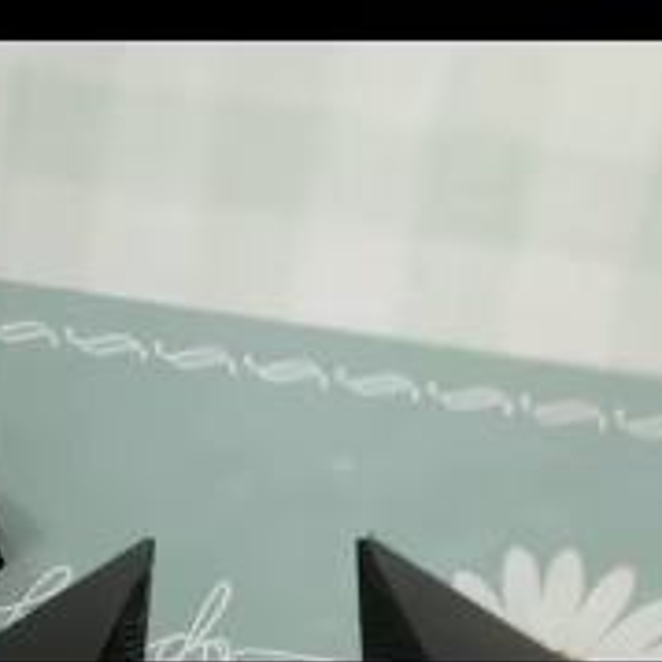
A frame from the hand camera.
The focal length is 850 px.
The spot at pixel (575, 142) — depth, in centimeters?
Estimated at 32.6 centimeters.

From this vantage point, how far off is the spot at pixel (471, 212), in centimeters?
32.6 centimeters or so.

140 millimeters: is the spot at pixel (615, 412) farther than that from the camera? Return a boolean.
true

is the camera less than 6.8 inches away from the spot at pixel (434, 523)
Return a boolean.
false

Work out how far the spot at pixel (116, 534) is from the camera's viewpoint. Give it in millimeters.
I'd estimate 330 millimeters.

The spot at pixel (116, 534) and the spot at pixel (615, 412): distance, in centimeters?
I get 19.9 centimeters.

